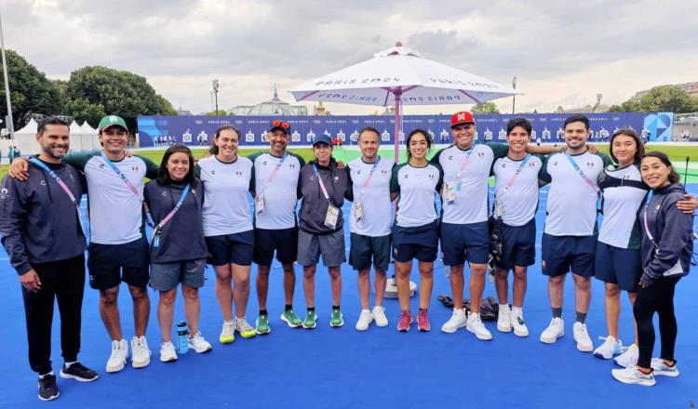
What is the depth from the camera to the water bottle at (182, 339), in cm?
384.5
